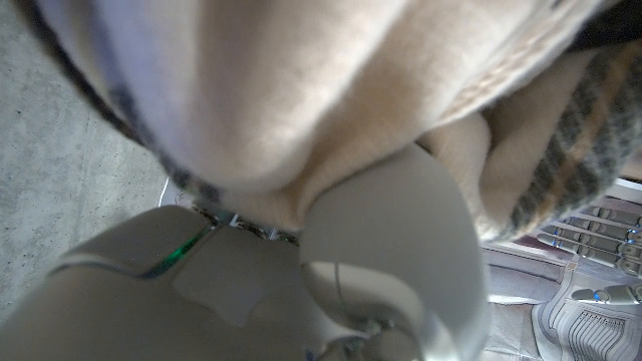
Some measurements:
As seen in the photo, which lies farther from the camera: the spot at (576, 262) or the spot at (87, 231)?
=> The spot at (576, 262).
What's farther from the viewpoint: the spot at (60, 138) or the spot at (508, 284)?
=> The spot at (508, 284).
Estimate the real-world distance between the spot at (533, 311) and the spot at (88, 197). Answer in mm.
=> Approx. 1344 mm.
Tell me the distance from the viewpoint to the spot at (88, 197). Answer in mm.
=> Approx. 510 mm.
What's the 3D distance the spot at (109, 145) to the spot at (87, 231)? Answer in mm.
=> Approx. 192 mm.
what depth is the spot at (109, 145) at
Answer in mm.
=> Approx. 544 mm.
